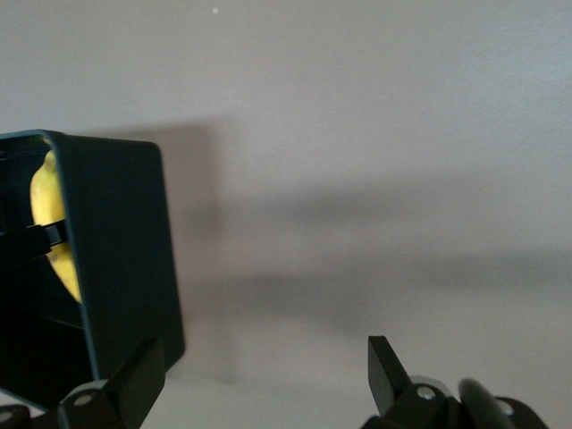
Measured at the fingertips, my distance to the banana is 10.6 inches.
